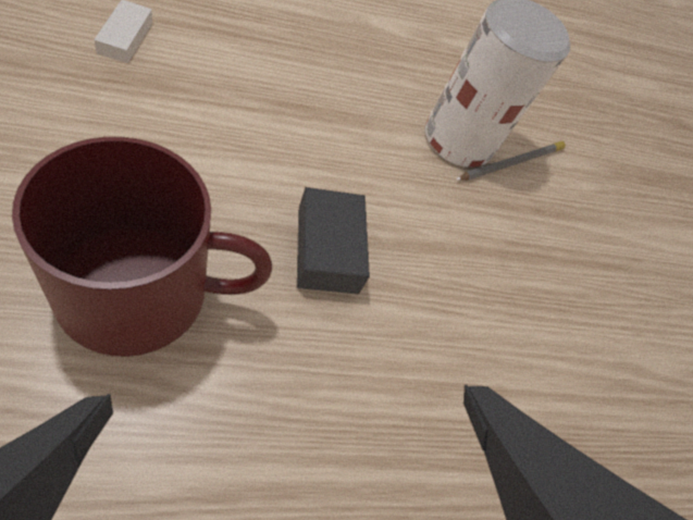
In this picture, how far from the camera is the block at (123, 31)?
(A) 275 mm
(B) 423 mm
(B)
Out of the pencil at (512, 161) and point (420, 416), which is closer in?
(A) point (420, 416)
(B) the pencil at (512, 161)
(A)
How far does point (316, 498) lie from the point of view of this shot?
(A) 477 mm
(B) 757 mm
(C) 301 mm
(C)
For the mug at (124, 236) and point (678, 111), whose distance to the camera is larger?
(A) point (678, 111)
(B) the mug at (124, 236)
(A)
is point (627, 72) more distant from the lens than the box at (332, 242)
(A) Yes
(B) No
(A)
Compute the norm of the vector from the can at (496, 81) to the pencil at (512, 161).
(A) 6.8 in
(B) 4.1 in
(B)
